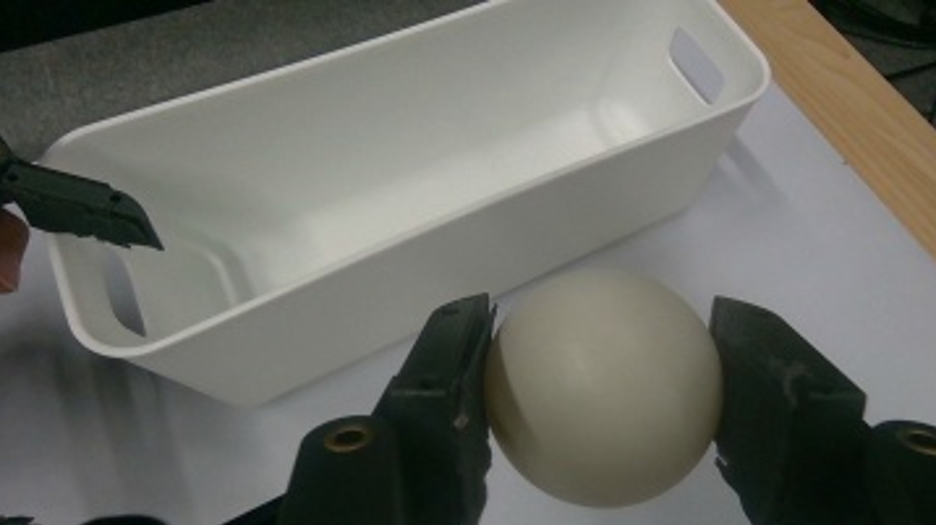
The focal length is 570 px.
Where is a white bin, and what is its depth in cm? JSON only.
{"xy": [364, 186], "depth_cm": 30.3}
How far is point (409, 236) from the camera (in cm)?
19.7
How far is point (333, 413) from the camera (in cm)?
26.4
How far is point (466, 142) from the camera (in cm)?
31.6
